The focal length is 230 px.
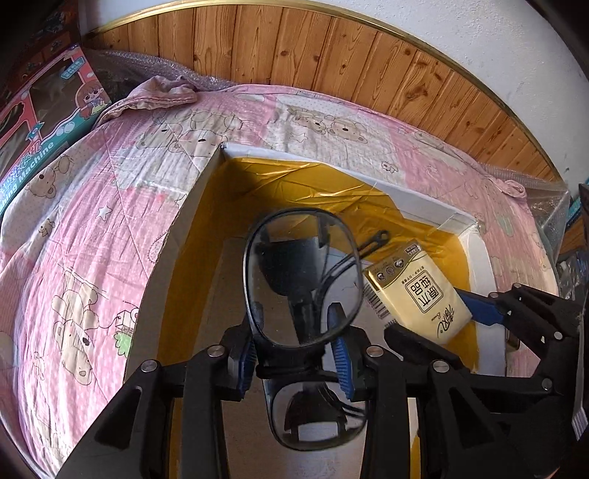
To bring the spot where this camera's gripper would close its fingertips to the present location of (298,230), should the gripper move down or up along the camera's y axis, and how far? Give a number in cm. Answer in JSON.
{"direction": "up", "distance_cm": 4.4}

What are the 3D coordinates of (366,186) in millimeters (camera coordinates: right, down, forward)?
(52, -45, 151)

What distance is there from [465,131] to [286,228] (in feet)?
2.033

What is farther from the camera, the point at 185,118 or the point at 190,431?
the point at 185,118

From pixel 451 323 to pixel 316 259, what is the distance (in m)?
0.100

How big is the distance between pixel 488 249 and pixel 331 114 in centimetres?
42.2

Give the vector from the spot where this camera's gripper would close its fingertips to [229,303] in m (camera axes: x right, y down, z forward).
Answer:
(-0.059, 0.015, 0.067)

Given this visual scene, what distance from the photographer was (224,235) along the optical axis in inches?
8.37

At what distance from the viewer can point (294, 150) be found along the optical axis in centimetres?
32.3

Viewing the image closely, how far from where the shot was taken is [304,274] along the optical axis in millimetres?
108

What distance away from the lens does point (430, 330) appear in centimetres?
11.3

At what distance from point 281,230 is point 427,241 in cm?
15.8

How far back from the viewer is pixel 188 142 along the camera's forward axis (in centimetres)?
29.7

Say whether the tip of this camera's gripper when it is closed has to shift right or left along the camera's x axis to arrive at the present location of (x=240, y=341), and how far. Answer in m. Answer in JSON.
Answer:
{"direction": "left", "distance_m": 0.022}

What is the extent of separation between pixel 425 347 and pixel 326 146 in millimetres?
333

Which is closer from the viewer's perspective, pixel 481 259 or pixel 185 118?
pixel 481 259

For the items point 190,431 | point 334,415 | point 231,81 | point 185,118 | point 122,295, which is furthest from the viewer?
point 231,81

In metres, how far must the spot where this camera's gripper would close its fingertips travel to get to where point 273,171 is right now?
0.092

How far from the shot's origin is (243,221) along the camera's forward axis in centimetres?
20.5

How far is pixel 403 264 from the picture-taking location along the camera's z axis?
0.451 feet

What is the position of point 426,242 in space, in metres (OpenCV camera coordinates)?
(0.128, -0.007, 0.194)

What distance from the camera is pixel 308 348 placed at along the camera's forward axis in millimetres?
95

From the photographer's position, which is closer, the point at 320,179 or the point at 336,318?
the point at 336,318

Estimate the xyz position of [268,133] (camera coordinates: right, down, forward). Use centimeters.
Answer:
(-4.1, -19.0, 33.4)

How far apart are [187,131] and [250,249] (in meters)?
0.325

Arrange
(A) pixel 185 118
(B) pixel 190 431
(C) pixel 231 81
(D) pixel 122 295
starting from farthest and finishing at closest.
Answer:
(C) pixel 231 81 → (A) pixel 185 118 → (D) pixel 122 295 → (B) pixel 190 431

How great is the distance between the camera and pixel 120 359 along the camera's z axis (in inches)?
6.02
